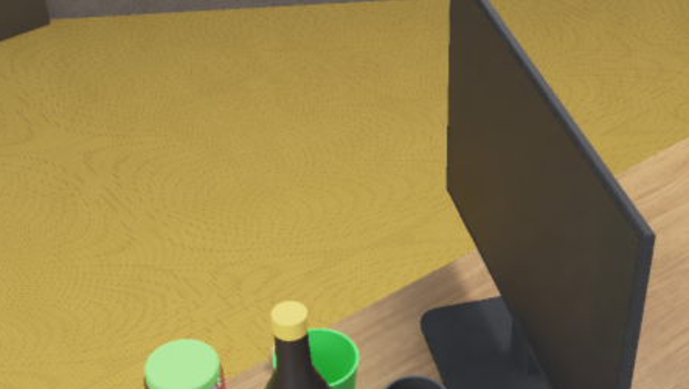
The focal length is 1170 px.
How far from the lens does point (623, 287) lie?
37.65 inches

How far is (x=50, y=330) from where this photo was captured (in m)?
2.527

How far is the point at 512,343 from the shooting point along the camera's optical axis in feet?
4.376

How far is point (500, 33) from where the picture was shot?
1167mm

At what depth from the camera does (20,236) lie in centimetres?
280.0

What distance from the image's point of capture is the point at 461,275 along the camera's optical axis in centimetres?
145.8

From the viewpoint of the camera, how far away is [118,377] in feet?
7.890

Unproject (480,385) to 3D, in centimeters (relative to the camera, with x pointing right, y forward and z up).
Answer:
(15.0, 129.1, -21.1)

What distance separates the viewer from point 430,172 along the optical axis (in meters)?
2.943

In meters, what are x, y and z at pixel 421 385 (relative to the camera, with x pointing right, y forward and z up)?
(0.078, 1.189, -0.195)

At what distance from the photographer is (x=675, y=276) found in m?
1.440
